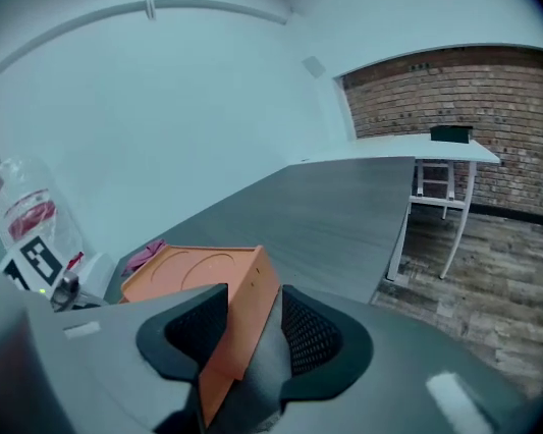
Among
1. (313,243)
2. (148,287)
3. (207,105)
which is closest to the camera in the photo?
(148,287)

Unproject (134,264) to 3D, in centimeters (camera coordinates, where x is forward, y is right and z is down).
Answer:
(39.8, -45.7, 16.6)

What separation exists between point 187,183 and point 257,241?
0.547m

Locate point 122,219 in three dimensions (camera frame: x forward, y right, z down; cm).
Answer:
(51.7, -66.5, 1.6)

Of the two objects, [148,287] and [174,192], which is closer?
[148,287]

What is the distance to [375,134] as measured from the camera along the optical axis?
117.7 centimetres

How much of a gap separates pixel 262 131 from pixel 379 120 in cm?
107.6

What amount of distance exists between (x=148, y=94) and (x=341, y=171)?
3.088 ft

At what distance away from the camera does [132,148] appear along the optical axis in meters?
0.490

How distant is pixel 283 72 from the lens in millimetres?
885

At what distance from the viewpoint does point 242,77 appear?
2.378ft

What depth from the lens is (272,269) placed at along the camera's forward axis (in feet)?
0.655

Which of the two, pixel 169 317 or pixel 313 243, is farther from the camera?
pixel 313 243

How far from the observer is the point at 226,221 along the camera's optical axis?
51.5cm

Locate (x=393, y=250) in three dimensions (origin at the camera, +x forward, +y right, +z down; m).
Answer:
(0.203, 0.186, 0.051)

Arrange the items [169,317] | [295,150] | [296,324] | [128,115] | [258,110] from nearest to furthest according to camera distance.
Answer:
[169,317], [296,324], [128,115], [258,110], [295,150]

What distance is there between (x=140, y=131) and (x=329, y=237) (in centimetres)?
83.3

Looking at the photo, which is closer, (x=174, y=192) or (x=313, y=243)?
(x=313, y=243)

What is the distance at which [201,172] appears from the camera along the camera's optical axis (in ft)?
2.332

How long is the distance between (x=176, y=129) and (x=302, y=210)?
683 millimetres

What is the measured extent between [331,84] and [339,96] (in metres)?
0.131

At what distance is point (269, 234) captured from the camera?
1.176 ft

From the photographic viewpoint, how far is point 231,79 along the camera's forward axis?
68.9 cm
